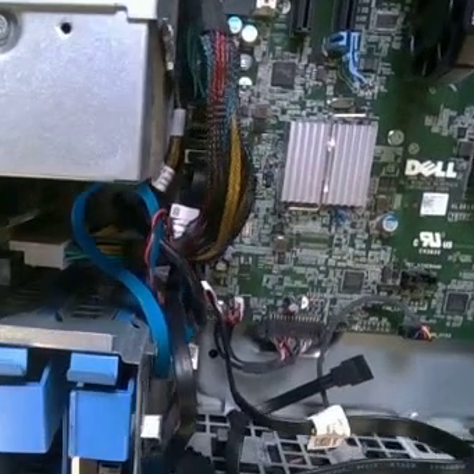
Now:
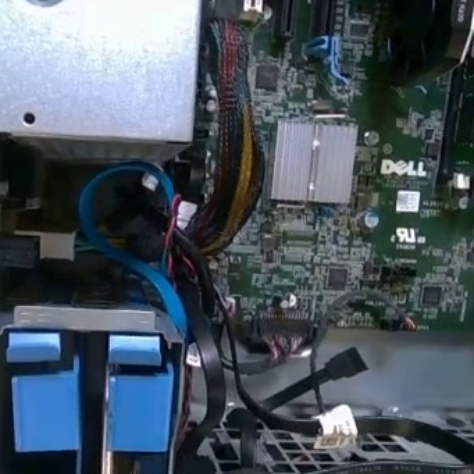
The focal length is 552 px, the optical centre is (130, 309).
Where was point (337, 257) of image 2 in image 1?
[353, 261]
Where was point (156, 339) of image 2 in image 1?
[114, 359]
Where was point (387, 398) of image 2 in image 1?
[405, 404]
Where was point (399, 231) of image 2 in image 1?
[423, 235]
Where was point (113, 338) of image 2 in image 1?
[74, 356]
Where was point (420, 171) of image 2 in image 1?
[450, 172]
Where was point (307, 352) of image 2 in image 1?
[317, 354]
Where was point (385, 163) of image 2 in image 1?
[410, 163]
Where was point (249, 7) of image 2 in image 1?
[262, 4]
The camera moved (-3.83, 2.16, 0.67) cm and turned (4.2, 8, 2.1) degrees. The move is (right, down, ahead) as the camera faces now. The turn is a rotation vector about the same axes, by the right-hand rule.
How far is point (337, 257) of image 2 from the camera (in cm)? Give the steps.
In image 1: (353, 261)
Lens distortion: small
With the camera's turn undone = (353, 261) rotated by (-4.2, -8, -2.1) degrees = (266, 296)
Parallax in x = 266 - 337 = -71 px
Pixels from centre = 266 - 130 = 136 px
Depth = (focal length * move right - pixels from centre * move ahead) / parallax = (552 * (-3.83) - 136 * 0.67) / (-71) = (-2114.16 - 91.12) / (-71) = -2205.28 / (-71) = 31.1 cm
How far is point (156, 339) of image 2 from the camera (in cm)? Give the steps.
In image 1: (114, 359)
Lens distortion: small
With the camera's turn undone = (114, 359) rotated by (-4.2, -8, -2.1) degrees = (38, 403)
Parallax in x = 38 - 156 = -118 px
Pixels from centre = 38 - 130 = -92 px
Depth = (focal length * move right - pixels from centre * move ahead) / parallax = (552 * (-3.83) - (-92) * 0.67) / (-118) = (-2114.16 - (-61.64)) / (-118) = -2052.52 / (-118) = 17.4 cm
